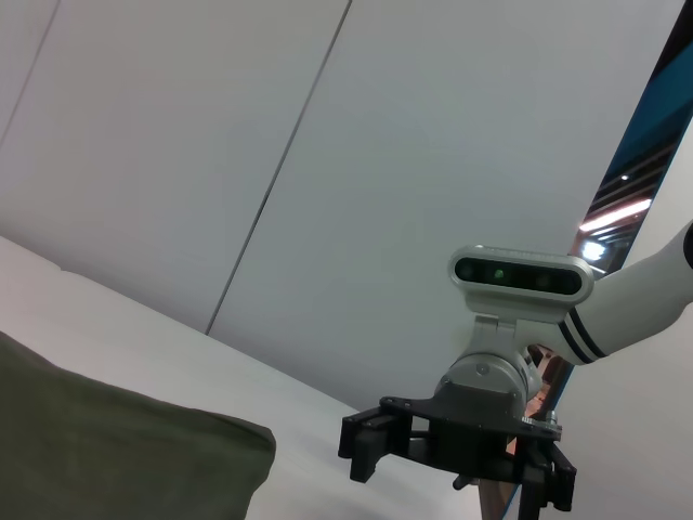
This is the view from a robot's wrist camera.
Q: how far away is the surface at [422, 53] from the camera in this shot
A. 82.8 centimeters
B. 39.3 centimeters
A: A
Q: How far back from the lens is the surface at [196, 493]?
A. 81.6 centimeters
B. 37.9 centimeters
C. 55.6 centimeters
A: B
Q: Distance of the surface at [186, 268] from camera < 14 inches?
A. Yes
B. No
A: B
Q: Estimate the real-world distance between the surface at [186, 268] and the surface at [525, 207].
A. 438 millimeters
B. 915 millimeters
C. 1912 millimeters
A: A
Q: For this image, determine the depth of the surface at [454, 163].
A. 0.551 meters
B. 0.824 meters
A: B
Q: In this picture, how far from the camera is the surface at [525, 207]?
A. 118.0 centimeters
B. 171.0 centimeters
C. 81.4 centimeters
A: C
